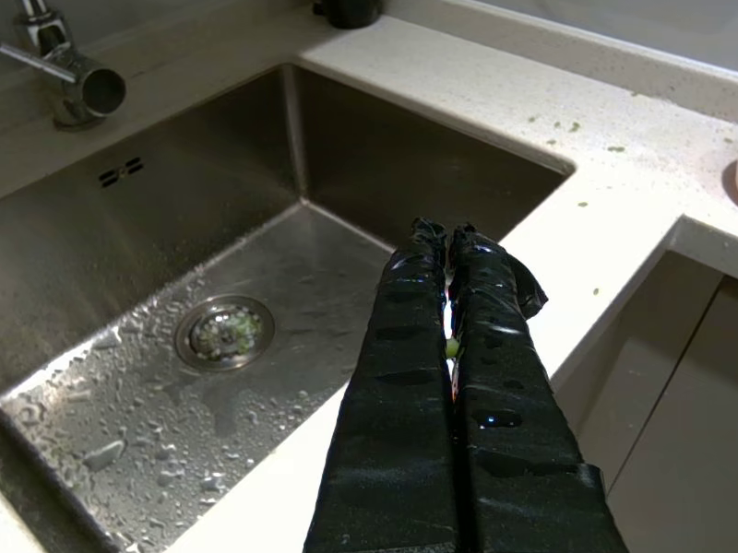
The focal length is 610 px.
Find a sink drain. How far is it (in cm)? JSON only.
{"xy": [228, 324], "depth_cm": 71.6}
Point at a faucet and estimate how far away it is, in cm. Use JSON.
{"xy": [84, 85], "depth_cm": 54.1}
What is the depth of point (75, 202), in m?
0.614
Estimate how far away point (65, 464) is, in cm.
59.3
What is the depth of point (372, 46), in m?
0.745
